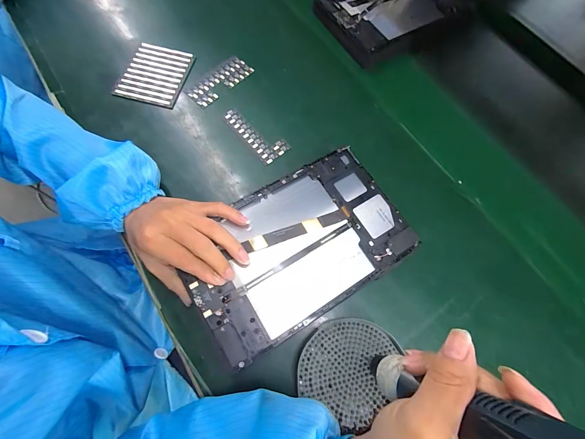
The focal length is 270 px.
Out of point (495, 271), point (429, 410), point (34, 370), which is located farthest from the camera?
point (495, 271)

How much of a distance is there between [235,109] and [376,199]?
0.760 feet

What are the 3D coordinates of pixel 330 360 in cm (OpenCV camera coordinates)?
(4.0, 14.7, 28.4)

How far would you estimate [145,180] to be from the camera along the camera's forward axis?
29.7 cm

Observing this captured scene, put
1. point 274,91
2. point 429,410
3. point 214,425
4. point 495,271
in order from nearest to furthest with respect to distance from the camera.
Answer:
point 429,410
point 214,425
point 495,271
point 274,91

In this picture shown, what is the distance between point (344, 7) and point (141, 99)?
34.9 centimetres

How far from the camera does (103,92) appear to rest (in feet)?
1.265

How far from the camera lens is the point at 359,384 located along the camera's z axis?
0.278 metres

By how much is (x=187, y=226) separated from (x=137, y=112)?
0.226 metres

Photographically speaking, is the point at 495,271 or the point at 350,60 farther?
the point at 350,60

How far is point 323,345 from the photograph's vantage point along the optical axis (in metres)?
0.289

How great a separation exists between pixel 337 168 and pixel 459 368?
23.5 cm

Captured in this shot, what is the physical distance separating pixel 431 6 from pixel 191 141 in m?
0.455

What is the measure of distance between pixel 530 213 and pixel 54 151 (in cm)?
57.2

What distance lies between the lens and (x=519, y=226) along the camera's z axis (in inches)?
13.87

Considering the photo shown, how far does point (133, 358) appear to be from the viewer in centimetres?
35.0

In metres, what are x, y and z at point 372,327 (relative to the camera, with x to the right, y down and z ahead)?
(0.086, 0.116, 0.295)

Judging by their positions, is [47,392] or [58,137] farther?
[58,137]

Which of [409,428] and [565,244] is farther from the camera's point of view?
[565,244]

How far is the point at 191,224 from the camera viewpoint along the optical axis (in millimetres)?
265

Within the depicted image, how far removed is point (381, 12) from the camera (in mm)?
440

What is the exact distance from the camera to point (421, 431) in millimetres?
143

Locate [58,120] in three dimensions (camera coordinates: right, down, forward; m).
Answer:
(-0.254, -0.108, 0.296)
